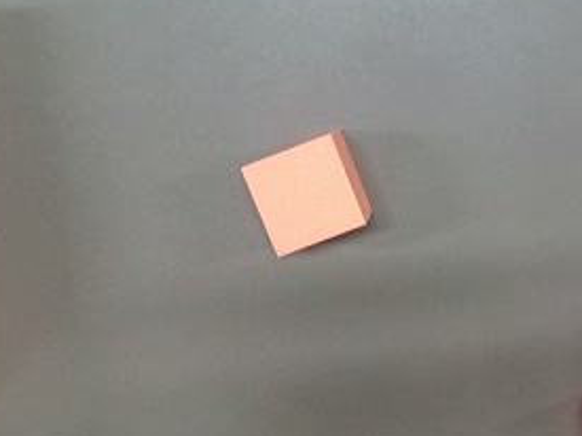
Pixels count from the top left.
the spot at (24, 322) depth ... 61.7 cm
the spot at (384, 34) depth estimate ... 54.3 cm
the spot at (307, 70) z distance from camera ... 55.5 cm
